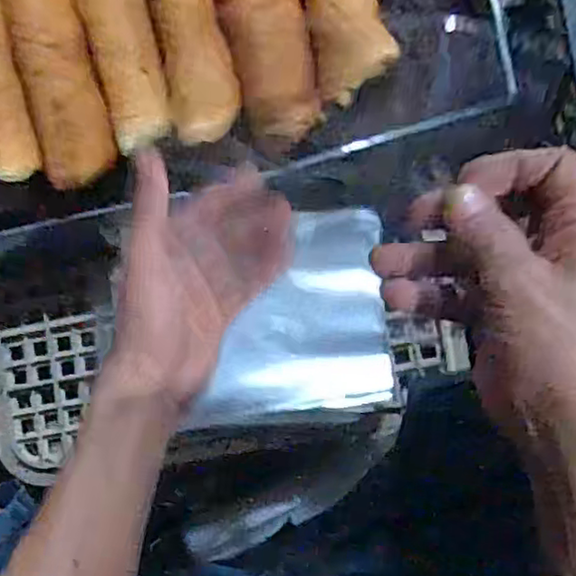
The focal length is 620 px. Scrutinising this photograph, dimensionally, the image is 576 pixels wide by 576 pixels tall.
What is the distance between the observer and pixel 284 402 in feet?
1.632

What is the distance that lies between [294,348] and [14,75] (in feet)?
0.961

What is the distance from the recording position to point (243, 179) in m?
0.403

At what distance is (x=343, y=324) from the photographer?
0.528 m

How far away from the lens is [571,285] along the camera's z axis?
0.916ft

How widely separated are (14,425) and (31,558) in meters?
0.263

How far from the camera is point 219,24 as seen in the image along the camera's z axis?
1.622 ft

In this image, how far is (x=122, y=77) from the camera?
1.581ft

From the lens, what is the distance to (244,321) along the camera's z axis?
20.58 inches

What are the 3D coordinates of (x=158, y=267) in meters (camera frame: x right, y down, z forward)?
(-0.071, -0.007, 0.334)

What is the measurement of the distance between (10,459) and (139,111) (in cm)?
29.9

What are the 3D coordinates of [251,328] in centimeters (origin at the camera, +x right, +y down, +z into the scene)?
(-3.5, 3.8, 52.0)

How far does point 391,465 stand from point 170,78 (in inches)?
12.62

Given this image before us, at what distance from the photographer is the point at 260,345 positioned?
0.516 meters

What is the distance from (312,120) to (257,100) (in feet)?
0.146

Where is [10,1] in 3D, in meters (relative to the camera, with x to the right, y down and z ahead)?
(-0.202, -0.194, 0.477)

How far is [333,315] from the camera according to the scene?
0.532 metres
